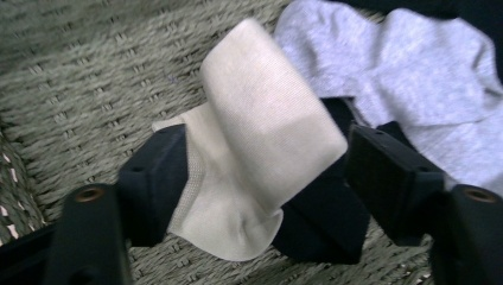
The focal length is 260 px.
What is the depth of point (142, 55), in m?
0.151
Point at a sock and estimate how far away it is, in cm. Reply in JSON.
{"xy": [266, 140], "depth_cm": 11.5}
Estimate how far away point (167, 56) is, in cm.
15.3
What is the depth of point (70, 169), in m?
0.146
